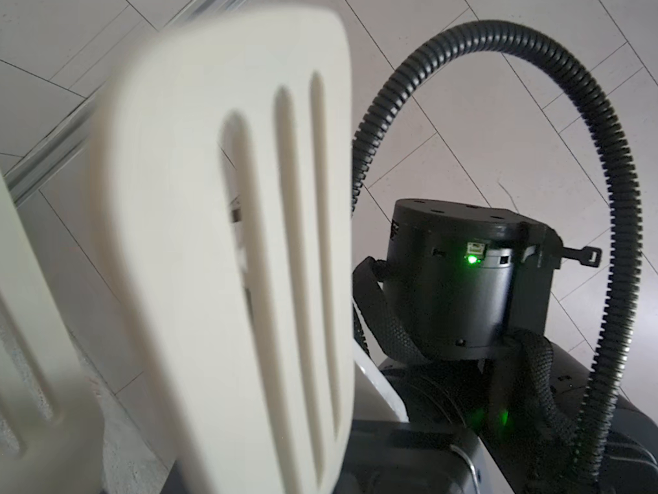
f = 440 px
Camera distance of the spot at pixel (x=546, y=361)? -> 21.2 centimeters
Give the depth of the spot at pixel (x=74, y=14) relative to the camera. -> 42.8 centimeters
Is the camera more than 8 centimeters away from the spot at pixel (x=596, y=367)? -> yep
Distance from the spot at pixel (x=550, y=397) to the spot at pixel (x=546, y=361)? -> 1.6 centimeters
Work out how far the spot at pixel (x=33, y=4) is from the camera's viewpoint. -> 38.2 centimeters
Compute the depth of the spot at pixel (x=519, y=443) in camera coordinates. -> 21.2 centimeters
